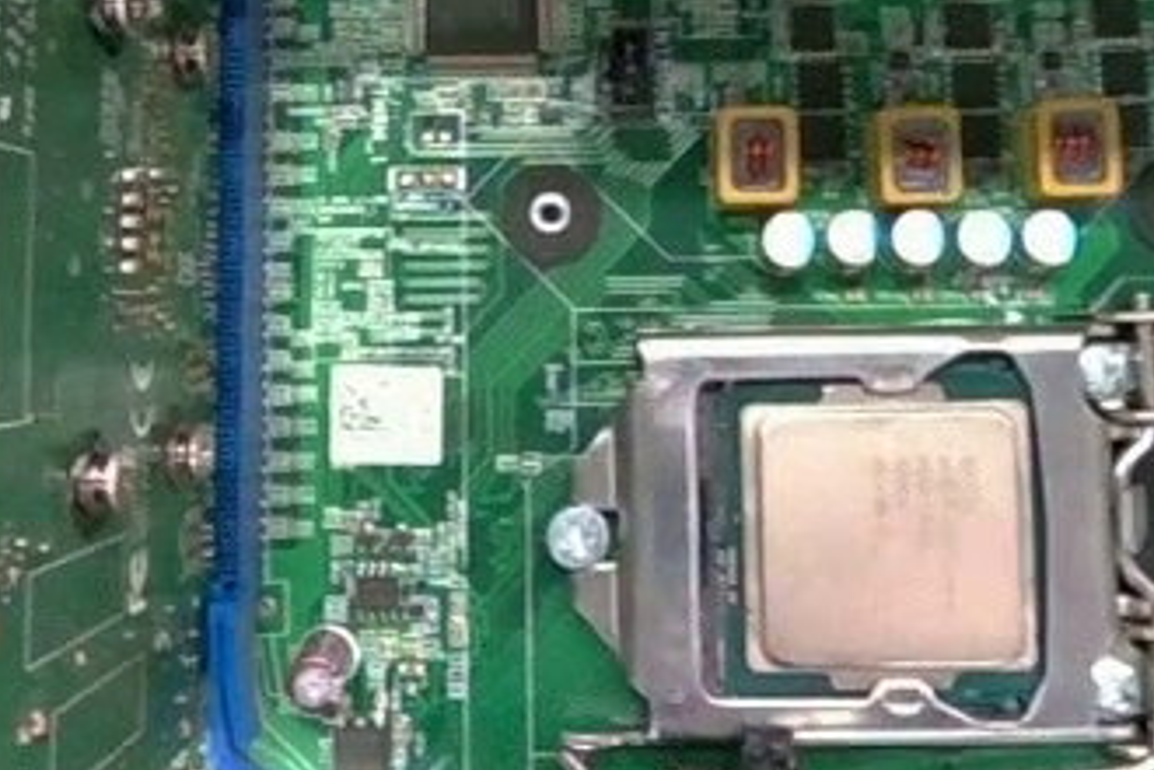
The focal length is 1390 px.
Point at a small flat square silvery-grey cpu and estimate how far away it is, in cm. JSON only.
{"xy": [882, 540], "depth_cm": 15.6}
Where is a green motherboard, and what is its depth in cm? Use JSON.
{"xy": [505, 362], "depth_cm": 16.4}
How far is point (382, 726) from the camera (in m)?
0.16
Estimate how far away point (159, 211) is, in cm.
13.3
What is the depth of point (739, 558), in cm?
15.8
